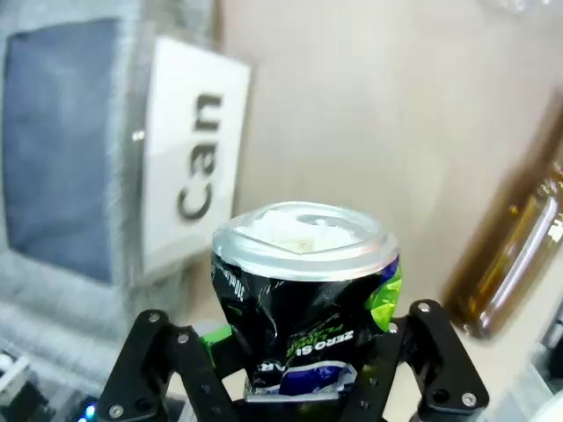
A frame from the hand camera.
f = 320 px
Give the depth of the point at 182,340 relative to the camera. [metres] 0.102 m
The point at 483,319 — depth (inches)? 6.7 in
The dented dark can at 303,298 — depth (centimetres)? 8.7 cm
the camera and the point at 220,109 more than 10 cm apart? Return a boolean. True
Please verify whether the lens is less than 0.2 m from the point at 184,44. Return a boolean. True
